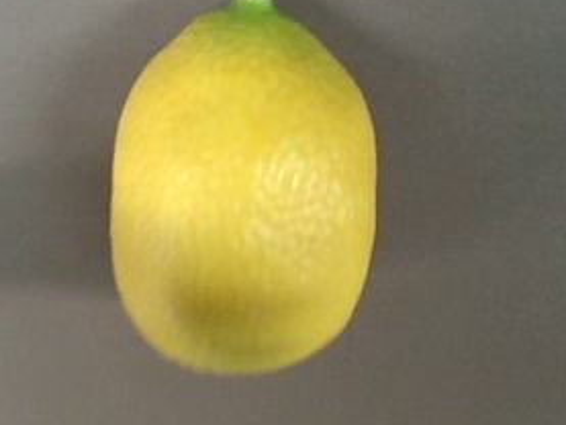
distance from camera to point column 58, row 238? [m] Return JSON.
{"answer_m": 0.221}
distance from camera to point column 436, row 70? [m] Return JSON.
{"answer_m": 0.208}
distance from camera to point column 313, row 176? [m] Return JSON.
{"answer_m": 0.163}
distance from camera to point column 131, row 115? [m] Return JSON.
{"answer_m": 0.175}
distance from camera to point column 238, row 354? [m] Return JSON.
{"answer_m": 0.175}
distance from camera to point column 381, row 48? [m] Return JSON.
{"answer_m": 0.204}
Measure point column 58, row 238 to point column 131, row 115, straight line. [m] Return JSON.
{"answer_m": 0.062}
